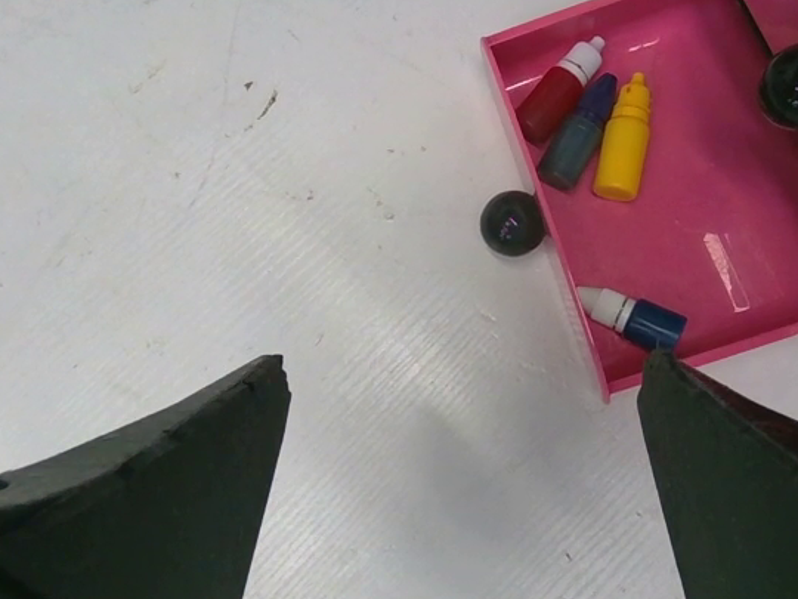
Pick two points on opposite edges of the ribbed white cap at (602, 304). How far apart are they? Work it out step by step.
Real span: about 2.6 cm
Opposite edges: (578, 293), (629, 317)
Span in the image = sqrt((629 - 578)^2 + (317 - 293)^2) = 56 px
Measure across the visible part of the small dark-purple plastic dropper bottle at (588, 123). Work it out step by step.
Real span: about 5.9 cm
Opposite edges: (550, 184), (616, 80)
Span in the image = sqrt((616 - 550)^2 + (184 - 80)^2) = 123 px
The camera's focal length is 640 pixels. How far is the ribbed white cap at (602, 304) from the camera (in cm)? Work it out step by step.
Distance from the camera = focal length * real span / span in the image = 640 * 2.6 / 56 = 29.7 cm
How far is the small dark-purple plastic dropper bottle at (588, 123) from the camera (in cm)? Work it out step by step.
Distance from the camera = focal length * real span / span in the image = 640 * 5.9 / 123 = 30.7 cm
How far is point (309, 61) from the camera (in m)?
0.338
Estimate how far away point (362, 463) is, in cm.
30.1
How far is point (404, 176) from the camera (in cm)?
32.5
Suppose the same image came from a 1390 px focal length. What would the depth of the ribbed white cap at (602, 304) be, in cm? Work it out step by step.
Distance from the camera = focal length * real span / span in the image = 1390 * 2.6 / 56 = 64.5 cm
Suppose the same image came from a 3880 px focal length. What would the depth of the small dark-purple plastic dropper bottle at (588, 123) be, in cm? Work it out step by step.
Distance from the camera = focal length * real span / span in the image = 3880 * 5.9 / 123 = 186.1 cm
